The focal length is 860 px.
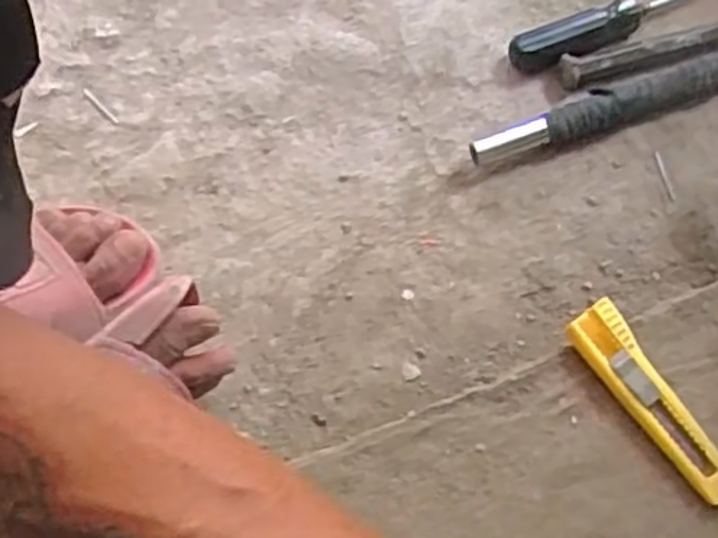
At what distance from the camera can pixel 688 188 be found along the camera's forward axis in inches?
24.19

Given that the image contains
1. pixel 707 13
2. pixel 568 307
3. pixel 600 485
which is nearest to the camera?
pixel 600 485

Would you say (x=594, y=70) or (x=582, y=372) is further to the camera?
(x=594, y=70)

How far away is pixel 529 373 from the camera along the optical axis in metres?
0.53

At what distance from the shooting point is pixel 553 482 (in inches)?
20.22

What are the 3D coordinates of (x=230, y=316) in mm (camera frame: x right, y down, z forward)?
(-85, 31, 582)

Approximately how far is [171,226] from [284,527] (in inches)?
14.70

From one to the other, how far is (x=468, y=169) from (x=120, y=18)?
10.98 inches

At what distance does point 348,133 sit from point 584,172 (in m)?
0.17

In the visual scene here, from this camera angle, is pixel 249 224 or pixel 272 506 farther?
pixel 249 224

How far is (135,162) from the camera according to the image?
61.5cm

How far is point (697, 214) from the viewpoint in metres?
0.61

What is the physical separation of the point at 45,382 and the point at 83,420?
0.02 metres

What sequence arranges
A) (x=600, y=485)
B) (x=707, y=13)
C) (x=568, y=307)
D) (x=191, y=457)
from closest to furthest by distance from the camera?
(x=191, y=457) → (x=600, y=485) → (x=568, y=307) → (x=707, y=13)

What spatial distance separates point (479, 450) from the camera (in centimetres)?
51.9

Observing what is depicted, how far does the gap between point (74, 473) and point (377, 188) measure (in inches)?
15.60

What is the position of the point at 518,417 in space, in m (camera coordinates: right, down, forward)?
(0.098, 0.091, 0.525)

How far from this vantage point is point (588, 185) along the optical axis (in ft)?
2.03

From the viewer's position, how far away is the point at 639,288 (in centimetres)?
59.4

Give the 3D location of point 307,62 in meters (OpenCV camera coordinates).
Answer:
(-0.037, -0.151, 0.634)

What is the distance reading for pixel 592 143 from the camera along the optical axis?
629 millimetres

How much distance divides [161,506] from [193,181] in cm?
38.2

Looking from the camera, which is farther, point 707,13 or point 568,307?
point 707,13
